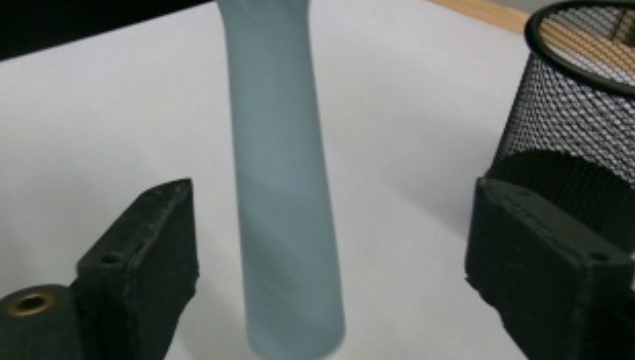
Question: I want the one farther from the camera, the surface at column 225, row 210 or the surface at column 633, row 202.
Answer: Farther: the surface at column 225, row 210

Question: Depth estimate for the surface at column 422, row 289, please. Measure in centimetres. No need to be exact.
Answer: 22 cm.

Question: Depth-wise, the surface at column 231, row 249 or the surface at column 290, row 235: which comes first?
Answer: I'd say the surface at column 290, row 235.

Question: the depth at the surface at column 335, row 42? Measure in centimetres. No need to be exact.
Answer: It's roughly 41 cm from the lens.

